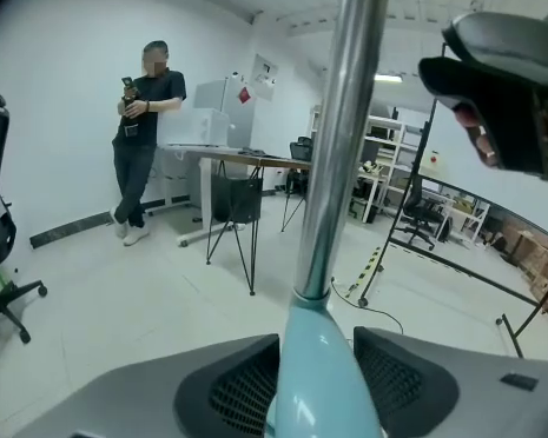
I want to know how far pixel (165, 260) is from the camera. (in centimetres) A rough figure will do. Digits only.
121
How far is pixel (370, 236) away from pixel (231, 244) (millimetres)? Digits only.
1645
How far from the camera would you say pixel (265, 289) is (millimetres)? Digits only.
1025
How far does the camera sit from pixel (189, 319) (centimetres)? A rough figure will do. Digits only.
78
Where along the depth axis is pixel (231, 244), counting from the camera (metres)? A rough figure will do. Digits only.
1.51
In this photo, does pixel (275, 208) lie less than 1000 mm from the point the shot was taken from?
Nope.
